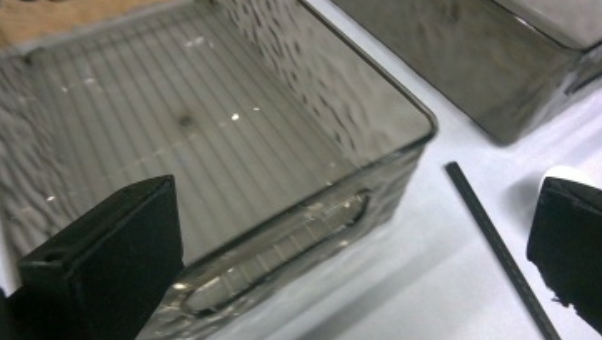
(1) Okay, the point at (594, 85) versus the black chopstick located at (509, 269): which one's closer to the camera?
Solution: The black chopstick located at (509, 269)
(2) Okay, the point at (564, 139) versus the point at (334, 189): which one's closer to the camera?
Solution: The point at (334, 189)
(3) Okay, the point at (344, 287) versus the point at (275, 155): which one's closer to the camera?
Solution: The point at (344, 287)
(4) How far does the point at (519, 167) lie from the point of view of this shot?
Solution: About 226 mm
